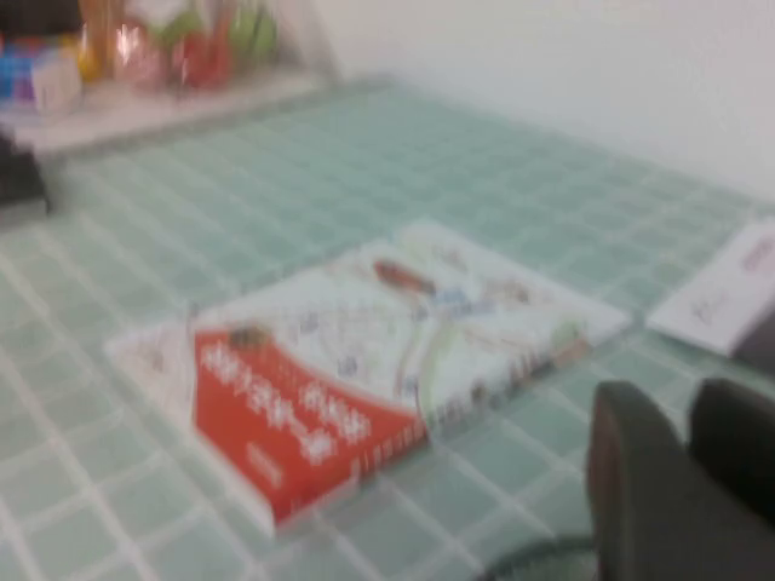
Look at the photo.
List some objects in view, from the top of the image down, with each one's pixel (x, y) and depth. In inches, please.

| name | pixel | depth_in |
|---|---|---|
| yellow bottle | [90, 67] | 37.0 |
| white paper card | [716, 310] | 19.7 |
| red and white box | [297, 389] | 16.6 |

